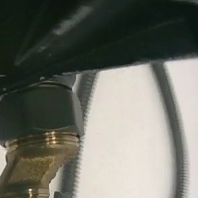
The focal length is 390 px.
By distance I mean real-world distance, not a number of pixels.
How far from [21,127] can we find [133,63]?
0.128ft

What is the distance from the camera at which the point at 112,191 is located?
0.396 meters

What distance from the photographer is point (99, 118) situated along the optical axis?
1.276 ft

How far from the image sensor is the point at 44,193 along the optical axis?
12.2 cm

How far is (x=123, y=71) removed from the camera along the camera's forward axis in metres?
0.427

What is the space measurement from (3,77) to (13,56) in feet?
0.039

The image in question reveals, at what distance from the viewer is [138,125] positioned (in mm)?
443

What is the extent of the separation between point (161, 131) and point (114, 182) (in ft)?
0.365

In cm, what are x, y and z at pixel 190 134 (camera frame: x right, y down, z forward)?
(12.0, 4.8, 54.1)

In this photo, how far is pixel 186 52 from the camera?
10.8cm

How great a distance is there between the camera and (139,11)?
9.9 cm

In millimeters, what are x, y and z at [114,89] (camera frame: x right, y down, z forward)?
(14, -9, 412)

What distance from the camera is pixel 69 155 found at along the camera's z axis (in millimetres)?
127

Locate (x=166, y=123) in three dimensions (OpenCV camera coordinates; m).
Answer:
(0.081, 0.031, 0.492)

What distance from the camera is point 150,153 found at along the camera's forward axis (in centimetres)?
46.0

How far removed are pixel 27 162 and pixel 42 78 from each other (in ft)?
0.089

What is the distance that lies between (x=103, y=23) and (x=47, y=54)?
0.017 metres

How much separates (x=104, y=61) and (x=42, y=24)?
0.025 metres
